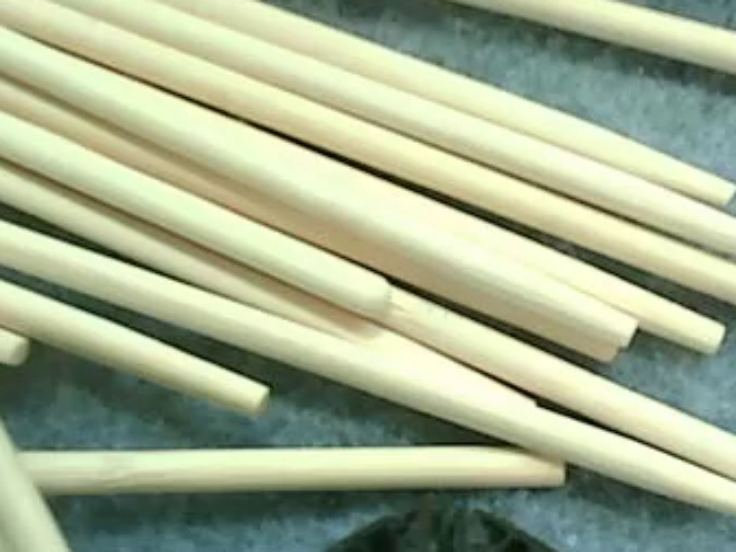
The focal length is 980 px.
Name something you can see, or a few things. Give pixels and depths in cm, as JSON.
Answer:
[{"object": "chopsticks", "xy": [290, 228], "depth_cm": 13.9}]

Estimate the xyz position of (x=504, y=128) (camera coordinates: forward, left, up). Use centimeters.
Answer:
(13.8, -1.9, 2.1)

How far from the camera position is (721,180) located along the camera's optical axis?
133 mm

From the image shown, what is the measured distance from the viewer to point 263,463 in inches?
5.16

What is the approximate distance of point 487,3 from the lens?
14.4 cm

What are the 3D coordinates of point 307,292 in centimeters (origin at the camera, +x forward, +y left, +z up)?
(13.7, 0.8, -0.2)

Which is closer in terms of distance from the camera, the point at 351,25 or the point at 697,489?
the point at 697,489

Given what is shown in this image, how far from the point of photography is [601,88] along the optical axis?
14.4 cm

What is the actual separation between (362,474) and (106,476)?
3.2 cm

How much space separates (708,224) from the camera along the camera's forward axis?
0.130 meters

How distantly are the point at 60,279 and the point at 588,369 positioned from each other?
7.2 centimetres

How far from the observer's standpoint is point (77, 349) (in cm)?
13.6

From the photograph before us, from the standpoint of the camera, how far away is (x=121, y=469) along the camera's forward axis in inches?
5.15

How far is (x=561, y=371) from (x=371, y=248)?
0.031 m

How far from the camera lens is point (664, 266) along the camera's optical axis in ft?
0.432

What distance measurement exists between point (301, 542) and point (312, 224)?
43 mm
